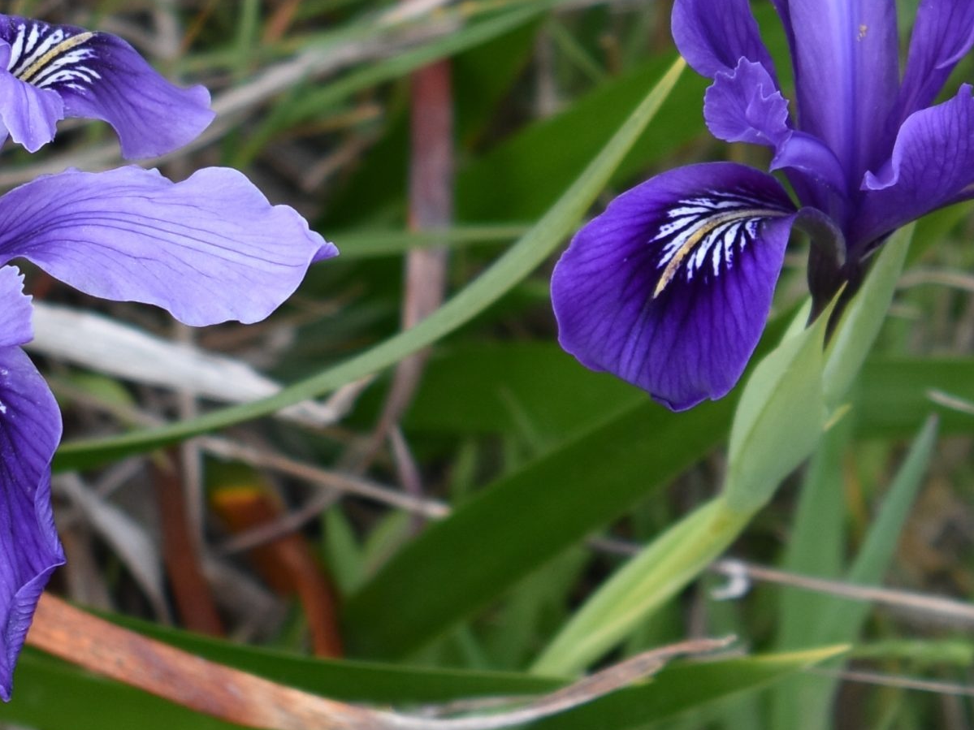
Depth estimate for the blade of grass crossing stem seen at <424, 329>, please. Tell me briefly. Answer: 18.8 centimetres.
